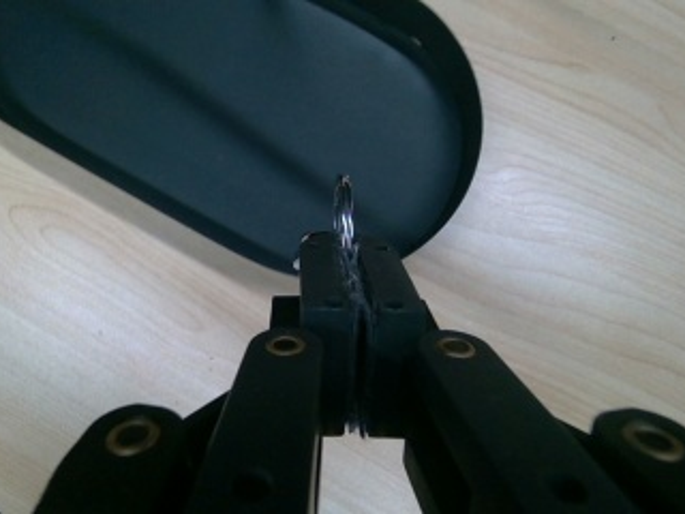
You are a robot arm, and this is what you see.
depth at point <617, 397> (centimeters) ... 25.5
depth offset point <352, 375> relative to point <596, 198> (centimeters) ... -17.8
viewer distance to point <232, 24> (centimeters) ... 25.3
